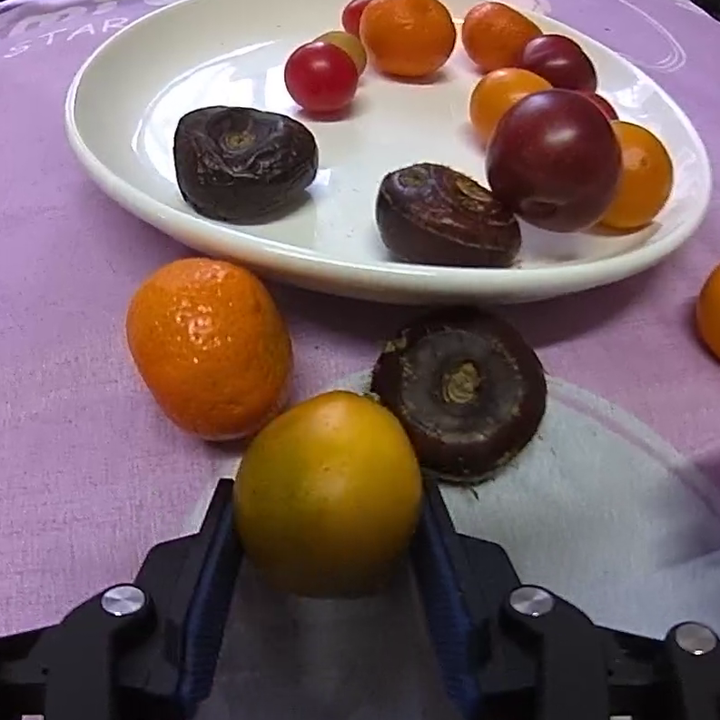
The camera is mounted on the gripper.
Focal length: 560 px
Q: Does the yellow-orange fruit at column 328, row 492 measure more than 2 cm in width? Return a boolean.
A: True
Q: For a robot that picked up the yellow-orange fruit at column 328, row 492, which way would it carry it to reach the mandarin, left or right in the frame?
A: Left.
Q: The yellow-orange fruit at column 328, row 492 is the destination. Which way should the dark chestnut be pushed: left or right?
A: Left.
